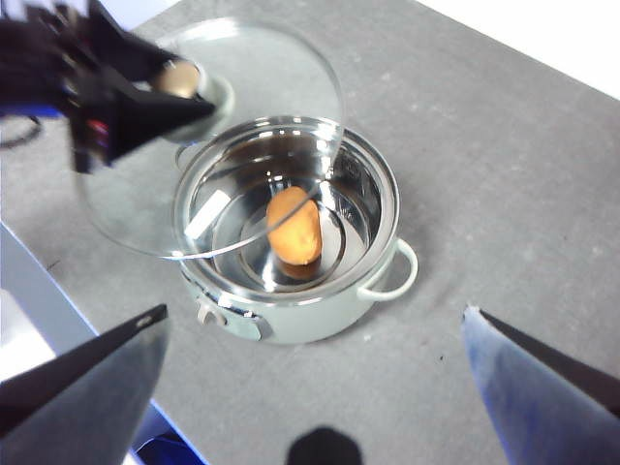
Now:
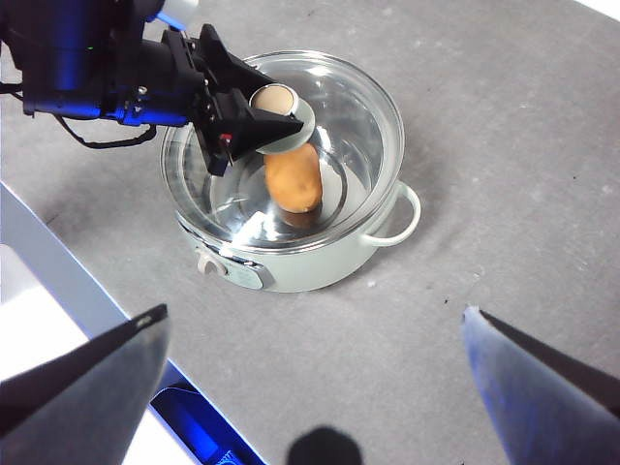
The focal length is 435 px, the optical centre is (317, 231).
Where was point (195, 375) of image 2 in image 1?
[186, 429]
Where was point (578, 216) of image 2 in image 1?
[570, 276]
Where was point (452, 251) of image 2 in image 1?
[448, 307]
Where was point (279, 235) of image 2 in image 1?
[278, 287]
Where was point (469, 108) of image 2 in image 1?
[462, 169]
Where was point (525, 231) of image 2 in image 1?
[519, 289]
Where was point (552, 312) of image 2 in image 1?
hidden
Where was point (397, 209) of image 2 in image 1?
[394, 264]
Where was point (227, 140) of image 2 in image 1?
moved
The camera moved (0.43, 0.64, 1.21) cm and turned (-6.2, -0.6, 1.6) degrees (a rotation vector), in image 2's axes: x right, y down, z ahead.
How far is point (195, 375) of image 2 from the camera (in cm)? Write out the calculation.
In image 1: (186, 429)
Lens distortion: small
Corrected for the turn = (186, 429) rotated by (6.2, 0.6, -1.6) degrees = (201, 377)
Parallax in x = 201 - 195 = 6 px, too small to triangulate
Depth: about 48.1 cm
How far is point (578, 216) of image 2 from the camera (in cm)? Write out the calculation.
In image 1: (570, 276)
Lens distortion: small
Corrected for the turn = (570, 276) rotated by (6.2, 0.6, -1.6) degrees = (575, 222)
Parallax in y = 222 - 216 = 6 px, too small to triangulate
Depth: about 53.5 cm
